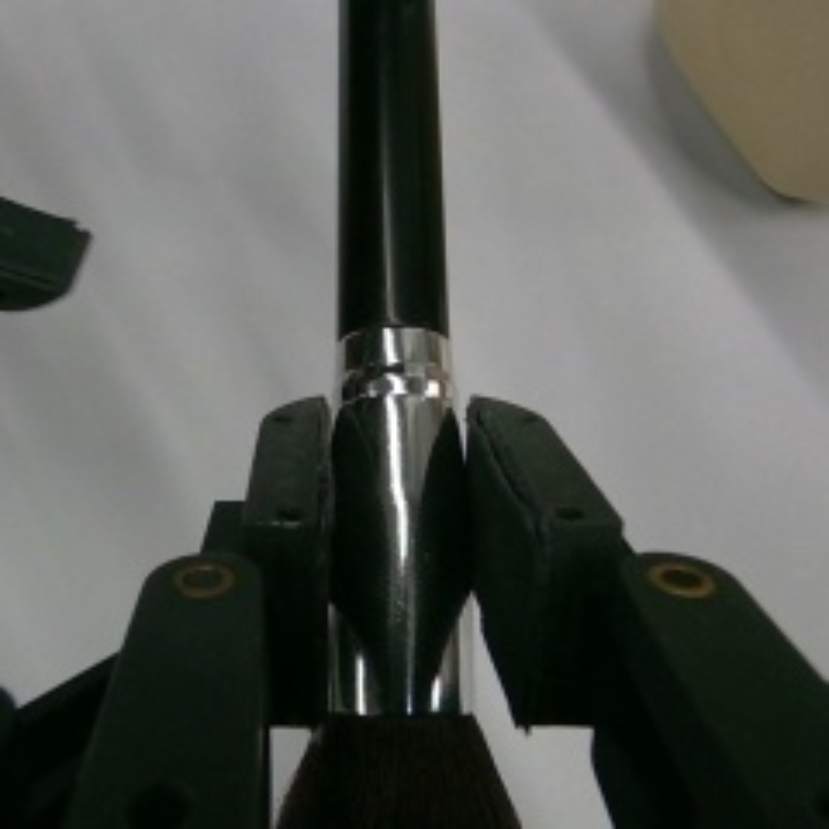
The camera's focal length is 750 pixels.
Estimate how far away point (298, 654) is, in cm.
7.4
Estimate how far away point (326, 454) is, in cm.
8.7
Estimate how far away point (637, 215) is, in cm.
20.7
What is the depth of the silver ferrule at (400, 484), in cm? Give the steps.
True size ≈ 4.1 cm
Opposite edges: (400, 329), (400, 713)
Size in the image = 713 − 329 = 384 px
Distance = focal length × true size ÷ size in the image = 750 × 4.1 ÷ 384 = 8.0 cm
